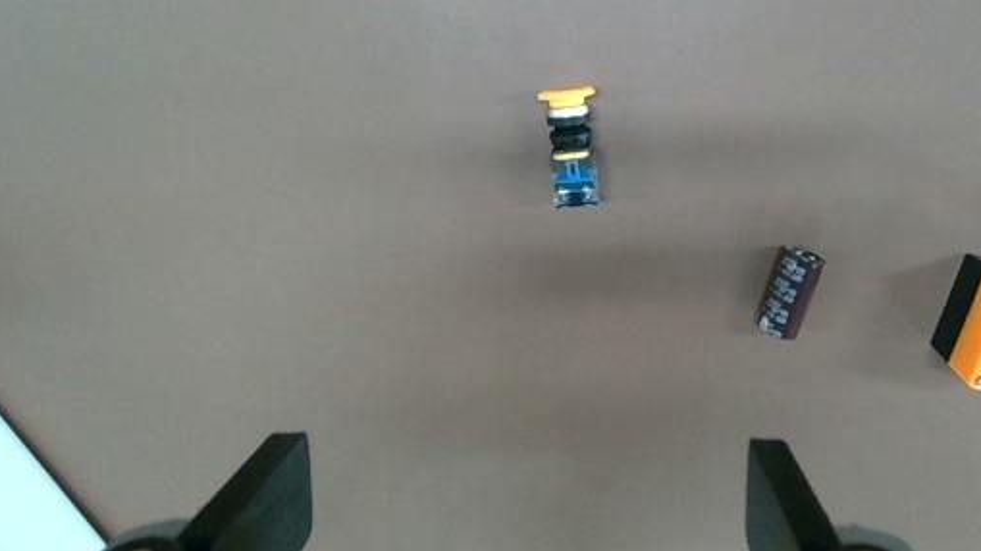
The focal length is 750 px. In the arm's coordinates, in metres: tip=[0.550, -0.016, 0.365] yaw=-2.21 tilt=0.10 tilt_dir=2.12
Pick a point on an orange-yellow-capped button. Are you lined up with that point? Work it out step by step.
Orange-yellow-capped button: at (571, 151)
Where the gripper would land: (581, 171)
Error right in the image ~ -0.006 m
Error up in the image ~ 0.013 m
Image right, in the arm's axes = (cos(yaw), sin(yaw)) = (cos(-2.21), sin(-2.21)) = (-0.597, -0.803)
Image up, in the arm's axes = (-sin(yaw), cos(yaw)) = (0.803, -0.597)
Move = error right * image right + error up * image up = -0.006 * (-0.597, -0.803) + 0.013 * (0.803, -0.597) = (0.014, -0.003) m
Goal = tip + move = (0.550, -0.016) + (0.014, -0.003) = (0.564, -0.019) m
Distance to move = sqrt(0.014**2 + (-0.003)**2) = 0.014 m
Lined up (within 0.02 m)? 0.014 < 0.02, so yes
